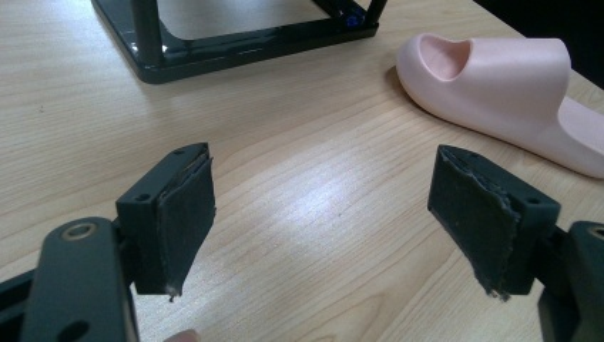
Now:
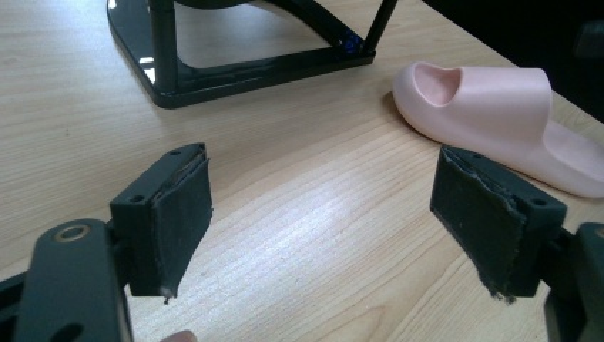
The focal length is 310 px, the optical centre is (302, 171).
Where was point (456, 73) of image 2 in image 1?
[465, 45]
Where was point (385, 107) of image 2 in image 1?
[388, 83]
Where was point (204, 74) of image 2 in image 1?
[192, 46]
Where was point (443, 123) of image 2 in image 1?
[450, 99]
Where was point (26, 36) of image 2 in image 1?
out of view
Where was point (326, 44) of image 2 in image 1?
[325, 16]
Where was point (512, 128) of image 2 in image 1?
[524, 105]
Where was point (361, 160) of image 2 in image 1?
[361, 139]
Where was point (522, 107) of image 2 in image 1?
[536, 81]
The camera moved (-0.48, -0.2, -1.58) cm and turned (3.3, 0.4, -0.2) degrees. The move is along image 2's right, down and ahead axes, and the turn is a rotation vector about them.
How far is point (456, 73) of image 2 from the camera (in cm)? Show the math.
In image 1: (465, 45)
Lens distortion: small
Without the rotation = (465, 45) rotated by (-3.3, -0.4, 0.2) degrees = (459, 66)
Parallax in y = 66 - 73 = -7 px, too small to triangulate
Depth by eye ≈ 32.9 cm
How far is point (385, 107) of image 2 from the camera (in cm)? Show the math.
In image 1: (388, 83)
Lens distortion: small
Without the rotation = (388, 83) rotated by (-3.3, -0.4, 0.2) degrees = (385, 102)
Parallax in y = 102 - 107 = -5 px, too small to triangulate
Depth by eye ≈ 33.2 cm
